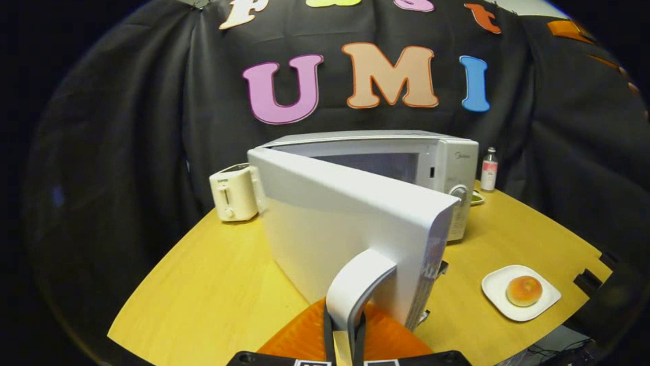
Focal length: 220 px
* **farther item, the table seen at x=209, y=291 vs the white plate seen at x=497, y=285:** The table
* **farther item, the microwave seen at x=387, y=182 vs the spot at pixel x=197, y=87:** The spot at pixel x=197, y=87
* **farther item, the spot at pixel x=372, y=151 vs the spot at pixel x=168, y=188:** The spot at pixel x=168, y=188
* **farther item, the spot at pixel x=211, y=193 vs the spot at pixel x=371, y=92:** The spot at pixel x=211, y=193
